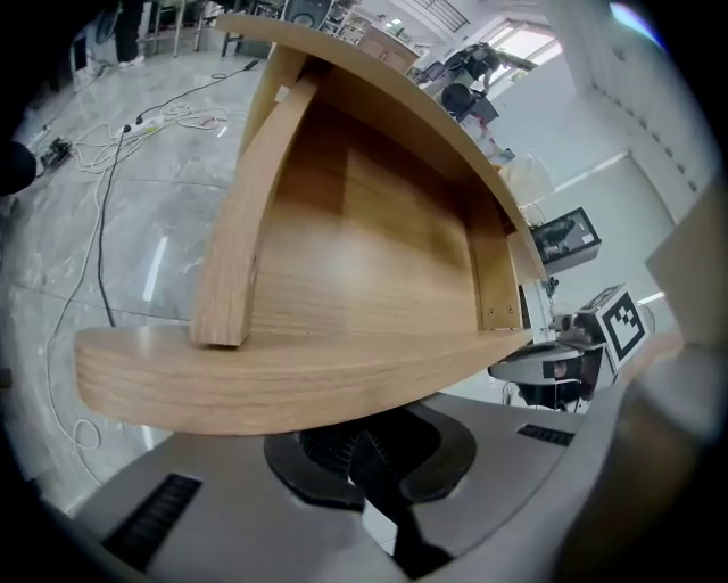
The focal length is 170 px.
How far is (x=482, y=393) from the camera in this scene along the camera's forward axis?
2.914 ft

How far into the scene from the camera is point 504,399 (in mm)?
1031
